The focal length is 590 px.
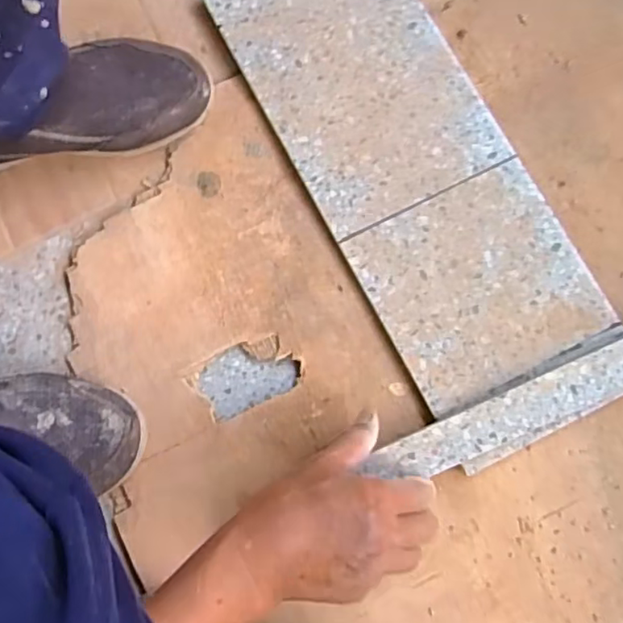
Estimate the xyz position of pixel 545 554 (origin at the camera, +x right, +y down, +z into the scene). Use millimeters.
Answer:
(181, 189, 482)

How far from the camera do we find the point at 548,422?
47.9cm

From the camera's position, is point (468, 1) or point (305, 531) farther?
point (468, 1)

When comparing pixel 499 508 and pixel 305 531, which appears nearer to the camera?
pixel 305 531

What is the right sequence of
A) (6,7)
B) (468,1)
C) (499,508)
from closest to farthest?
(6,7)
(499,508)
(468,1)

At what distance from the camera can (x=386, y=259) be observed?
501mm

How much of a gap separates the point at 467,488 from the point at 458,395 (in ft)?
0.24

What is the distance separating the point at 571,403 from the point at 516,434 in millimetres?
52

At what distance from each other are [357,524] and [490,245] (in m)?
0.26

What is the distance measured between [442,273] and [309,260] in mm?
113

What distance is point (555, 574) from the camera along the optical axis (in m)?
0.48

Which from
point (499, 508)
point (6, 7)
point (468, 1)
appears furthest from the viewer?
point (468, 1)

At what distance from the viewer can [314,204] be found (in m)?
0.51

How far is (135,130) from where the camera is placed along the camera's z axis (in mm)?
487

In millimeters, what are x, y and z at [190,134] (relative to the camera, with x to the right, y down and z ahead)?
(-111, -162, 522)

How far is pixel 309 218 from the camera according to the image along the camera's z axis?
20.28 inches

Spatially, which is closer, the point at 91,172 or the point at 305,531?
the point at 305,531

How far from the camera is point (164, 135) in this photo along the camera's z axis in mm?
504

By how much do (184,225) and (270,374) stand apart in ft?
0.49

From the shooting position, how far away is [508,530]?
484 millimetres

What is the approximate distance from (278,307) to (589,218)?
282mm

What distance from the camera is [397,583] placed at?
473mm

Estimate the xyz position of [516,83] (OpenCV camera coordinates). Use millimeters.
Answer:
(186, -209, 536)
